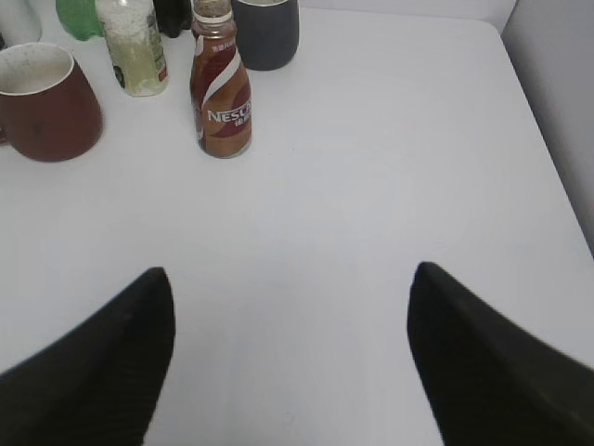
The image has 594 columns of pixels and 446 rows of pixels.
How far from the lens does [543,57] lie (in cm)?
56.5

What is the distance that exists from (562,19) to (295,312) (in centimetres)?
46.1

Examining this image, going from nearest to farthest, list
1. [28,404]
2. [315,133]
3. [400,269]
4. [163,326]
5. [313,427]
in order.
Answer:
[28,404], [163,326], [313,427], [400,269], [315,133]

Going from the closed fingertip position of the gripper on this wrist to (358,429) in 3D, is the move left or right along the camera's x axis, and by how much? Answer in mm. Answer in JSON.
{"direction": "right", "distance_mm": 42}

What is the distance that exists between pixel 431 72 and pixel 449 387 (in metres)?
0.528

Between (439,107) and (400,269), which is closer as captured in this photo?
(400,269)

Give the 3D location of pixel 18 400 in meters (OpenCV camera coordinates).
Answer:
(-0.041, 0.028, 0.066)

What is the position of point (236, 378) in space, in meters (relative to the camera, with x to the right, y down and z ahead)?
(-0.046, 0.125, 0.331)

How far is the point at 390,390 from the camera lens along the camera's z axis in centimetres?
33.2

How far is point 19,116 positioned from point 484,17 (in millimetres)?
596

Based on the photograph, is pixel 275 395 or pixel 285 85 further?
pixel 285 85

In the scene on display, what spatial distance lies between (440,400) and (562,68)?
21.18 inches

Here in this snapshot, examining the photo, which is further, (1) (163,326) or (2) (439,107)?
(2) (439,107)

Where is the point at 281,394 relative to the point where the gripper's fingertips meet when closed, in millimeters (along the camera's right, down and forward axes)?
(-11, 109, 205)

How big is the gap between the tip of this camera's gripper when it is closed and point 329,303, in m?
0.255

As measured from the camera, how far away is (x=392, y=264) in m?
0.395

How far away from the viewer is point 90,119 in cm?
44.0

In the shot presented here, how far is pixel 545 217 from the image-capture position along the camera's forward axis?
436 mm

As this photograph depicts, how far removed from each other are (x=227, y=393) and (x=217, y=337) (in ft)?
0.136

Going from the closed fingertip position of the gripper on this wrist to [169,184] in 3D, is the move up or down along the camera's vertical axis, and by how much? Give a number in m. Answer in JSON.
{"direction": "up", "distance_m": 0.046}

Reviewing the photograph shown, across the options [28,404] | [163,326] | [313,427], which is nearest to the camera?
[28,404]

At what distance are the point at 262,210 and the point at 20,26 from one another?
0.370 meters

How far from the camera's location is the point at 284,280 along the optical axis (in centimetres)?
37.9

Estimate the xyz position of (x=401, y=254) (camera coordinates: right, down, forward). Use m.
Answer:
(0.090, 0.042, 0.402)

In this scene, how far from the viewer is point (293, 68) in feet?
1.823

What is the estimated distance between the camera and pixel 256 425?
314 mm

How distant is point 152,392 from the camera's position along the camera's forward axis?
0.344ft
